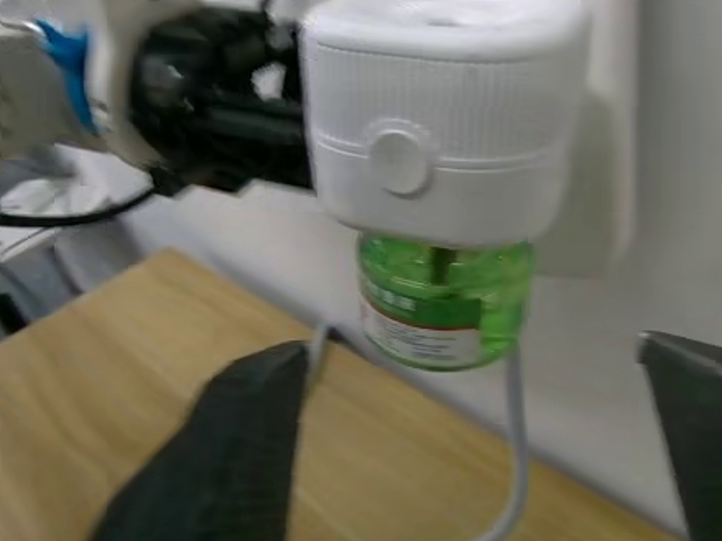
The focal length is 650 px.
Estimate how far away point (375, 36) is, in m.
0.109
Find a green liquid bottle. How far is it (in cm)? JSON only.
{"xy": [443, 308], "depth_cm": 15.5}
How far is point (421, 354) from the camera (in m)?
0.166
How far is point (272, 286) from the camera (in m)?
0.560
